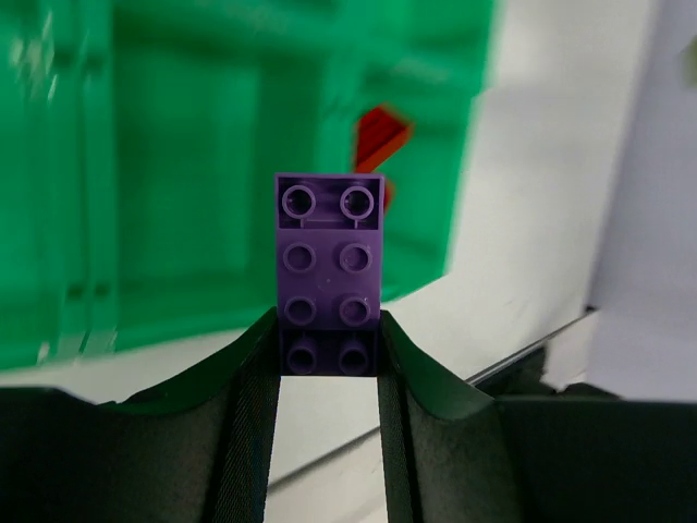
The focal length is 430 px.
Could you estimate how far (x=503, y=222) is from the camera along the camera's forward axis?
51.1 cm

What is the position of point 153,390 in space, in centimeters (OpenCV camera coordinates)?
(-3.6, 2.4, 7.9)

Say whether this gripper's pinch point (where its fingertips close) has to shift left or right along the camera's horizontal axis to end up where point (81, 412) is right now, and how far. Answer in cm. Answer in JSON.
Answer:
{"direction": "left", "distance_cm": 1.9}

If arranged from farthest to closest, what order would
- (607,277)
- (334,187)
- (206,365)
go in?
(607,277), (334,187), (206,365)

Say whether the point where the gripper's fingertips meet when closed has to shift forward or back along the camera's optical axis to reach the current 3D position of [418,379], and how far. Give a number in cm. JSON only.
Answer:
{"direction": "back", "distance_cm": 6.3}

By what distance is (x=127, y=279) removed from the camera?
256mm

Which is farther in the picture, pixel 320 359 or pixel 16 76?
pixel 16 76

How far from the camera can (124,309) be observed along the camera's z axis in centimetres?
23.4

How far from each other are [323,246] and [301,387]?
284mm

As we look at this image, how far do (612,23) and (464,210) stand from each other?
0.339 meters

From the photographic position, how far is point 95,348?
0.201m

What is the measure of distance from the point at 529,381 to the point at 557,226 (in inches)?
8.98

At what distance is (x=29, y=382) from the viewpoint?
24.0 centimetres

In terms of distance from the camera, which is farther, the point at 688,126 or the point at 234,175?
the point at 688,126

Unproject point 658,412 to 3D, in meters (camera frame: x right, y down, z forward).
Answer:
(0.025, 0.012, 0.034)

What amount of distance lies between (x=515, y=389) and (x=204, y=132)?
1.799 feet

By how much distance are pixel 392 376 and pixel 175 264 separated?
216mm

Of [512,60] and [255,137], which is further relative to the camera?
[512,60]

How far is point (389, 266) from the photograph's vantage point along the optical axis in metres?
0.363

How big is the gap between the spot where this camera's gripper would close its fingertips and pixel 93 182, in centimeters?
10.6

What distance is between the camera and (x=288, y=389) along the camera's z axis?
36.7 cm

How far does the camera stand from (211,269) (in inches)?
11.30

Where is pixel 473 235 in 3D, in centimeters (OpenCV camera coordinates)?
(14.1, -3.2, 47.7)

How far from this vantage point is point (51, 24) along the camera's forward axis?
14.4cm

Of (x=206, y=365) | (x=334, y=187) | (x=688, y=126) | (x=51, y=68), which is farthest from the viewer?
(x=688, y=126)

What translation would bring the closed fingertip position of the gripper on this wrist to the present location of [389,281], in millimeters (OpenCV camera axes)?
(41, -3, 205)

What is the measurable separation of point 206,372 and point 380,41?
19.9 cm
